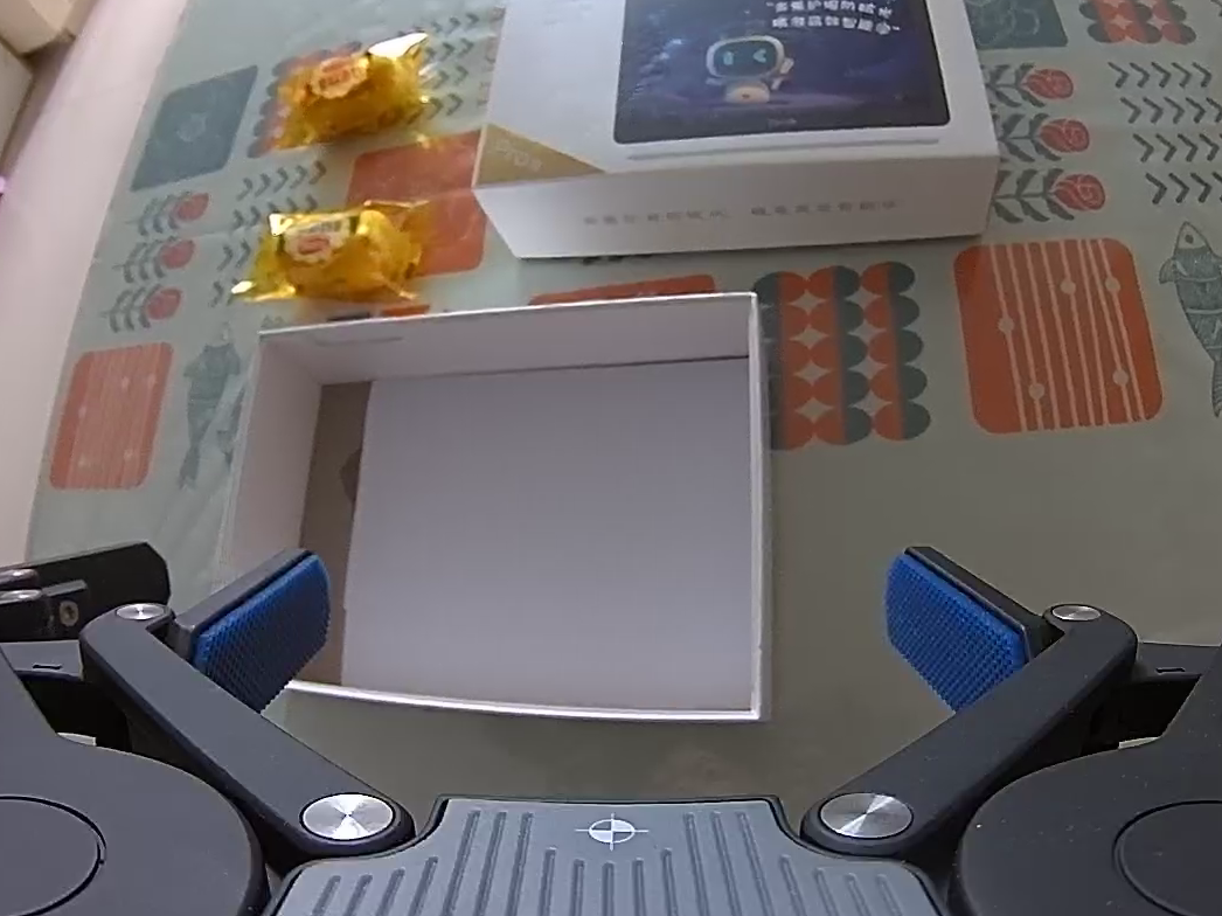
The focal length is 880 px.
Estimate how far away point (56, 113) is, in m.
1.995
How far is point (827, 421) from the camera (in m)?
0.404
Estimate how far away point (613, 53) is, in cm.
43.2
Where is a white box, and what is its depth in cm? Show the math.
Position in the image: (546, 532)
Edges: (494, 310), (494, 710)
Size in pixels = 710 - 310 = 400 px
True size: about 18.8 cm
Distance from the camera = focal length * true size / size in pixels = 880 * 18.8 / 400 = 41.4 cm
